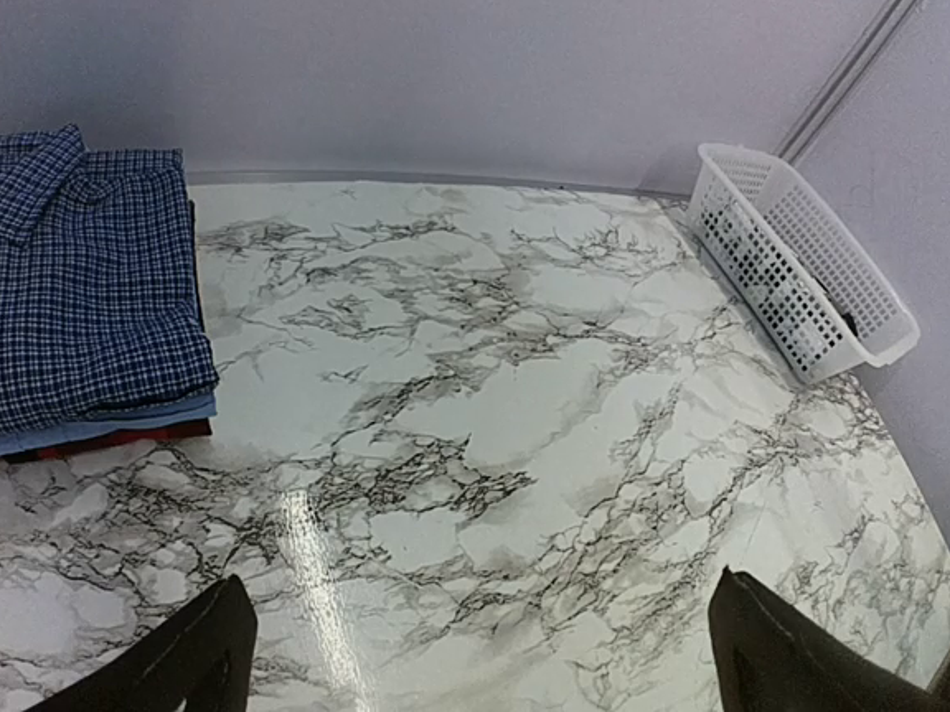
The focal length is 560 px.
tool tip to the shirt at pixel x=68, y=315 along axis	168 mm
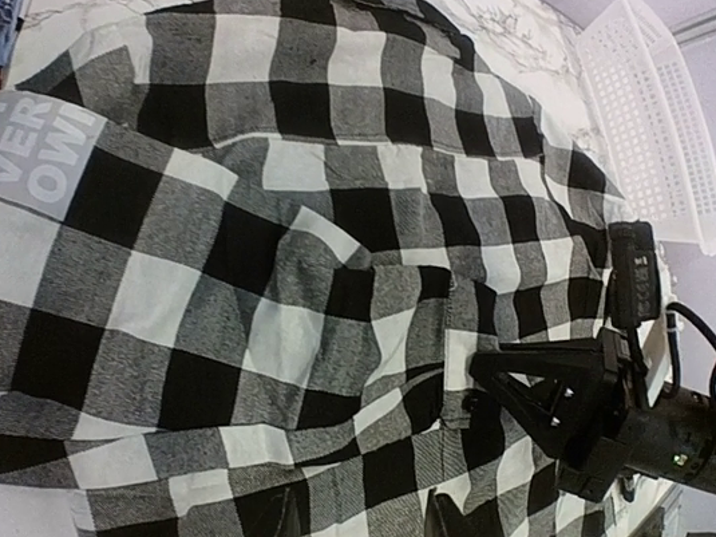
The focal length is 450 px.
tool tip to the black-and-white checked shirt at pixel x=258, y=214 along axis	157 mm
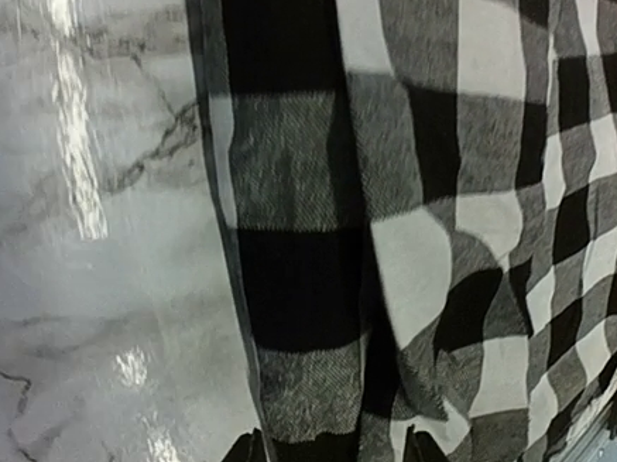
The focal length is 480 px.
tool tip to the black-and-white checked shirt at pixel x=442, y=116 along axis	89 mm
